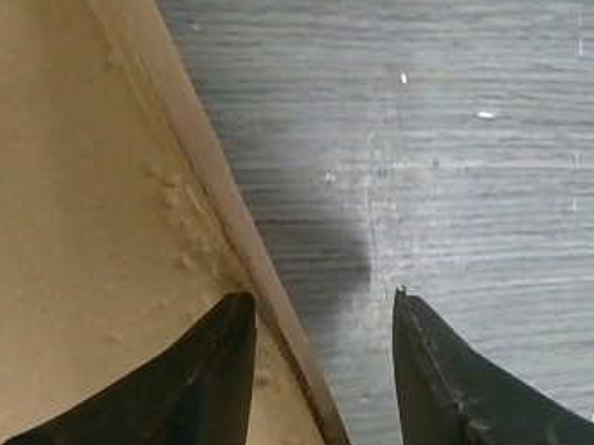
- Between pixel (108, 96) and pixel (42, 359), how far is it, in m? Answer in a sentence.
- The 3D distance between pixel (42, 359) and pixel (108, 96) comes to 0.058 m.
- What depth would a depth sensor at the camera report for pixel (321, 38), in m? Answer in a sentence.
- The range from the camera to pixel (321, 38) is 0.147 m.
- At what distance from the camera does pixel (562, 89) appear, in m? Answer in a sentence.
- Pixel (562, 89) lies at roughly 0.160 m from the camera.
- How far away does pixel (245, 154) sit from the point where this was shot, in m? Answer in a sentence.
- In this image, the depth of pixel (245, 154) is roughly 0.151 m.
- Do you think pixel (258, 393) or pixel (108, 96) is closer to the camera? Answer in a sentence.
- Comparing pixel (258, 393) with pixel (108, 96), the nearer to the camera is pixel (108, 96).
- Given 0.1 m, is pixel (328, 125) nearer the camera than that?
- no
